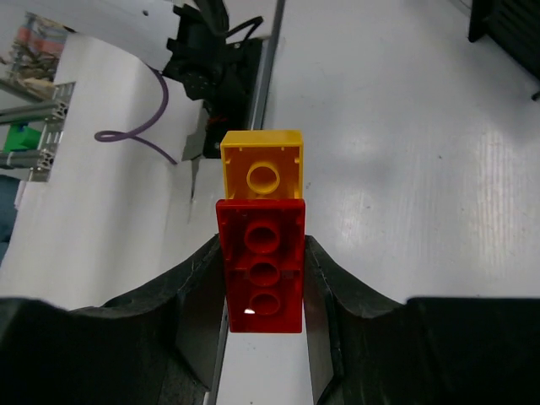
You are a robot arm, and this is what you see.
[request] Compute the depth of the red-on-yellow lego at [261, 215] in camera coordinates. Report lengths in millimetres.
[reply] ~119 millimetres.
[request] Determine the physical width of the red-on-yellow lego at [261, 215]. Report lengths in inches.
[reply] ~1.2 inches.
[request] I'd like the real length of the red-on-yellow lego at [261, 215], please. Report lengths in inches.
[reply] ~3.3 inches.
